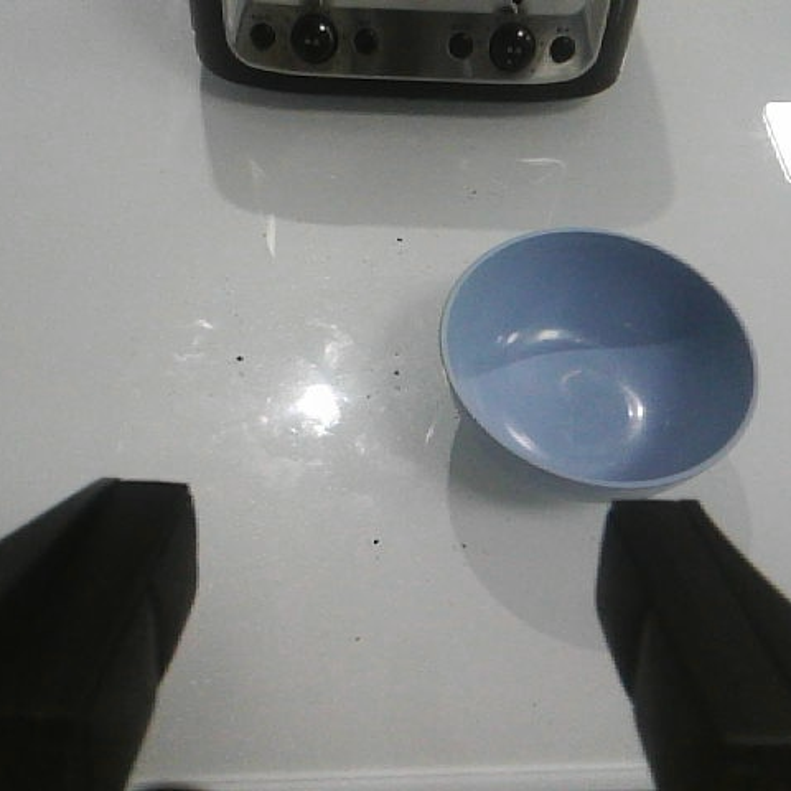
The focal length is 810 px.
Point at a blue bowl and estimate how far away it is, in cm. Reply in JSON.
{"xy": [595, 355], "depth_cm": 40.2}
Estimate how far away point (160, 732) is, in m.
0.302
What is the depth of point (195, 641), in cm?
32.1
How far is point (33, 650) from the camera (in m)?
0.079
